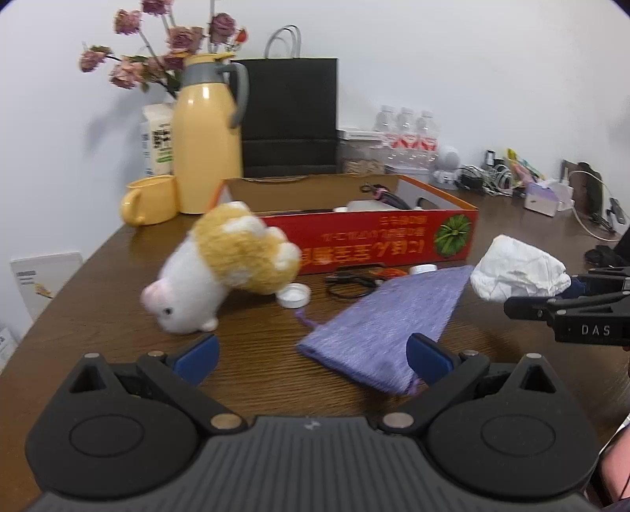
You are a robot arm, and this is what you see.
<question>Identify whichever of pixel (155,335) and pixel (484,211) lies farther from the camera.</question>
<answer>pixel (484,211)</answer>
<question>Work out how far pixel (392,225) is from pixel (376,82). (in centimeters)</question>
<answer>approx. 60.4 cm</answer>
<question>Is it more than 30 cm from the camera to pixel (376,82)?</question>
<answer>yes</answer>
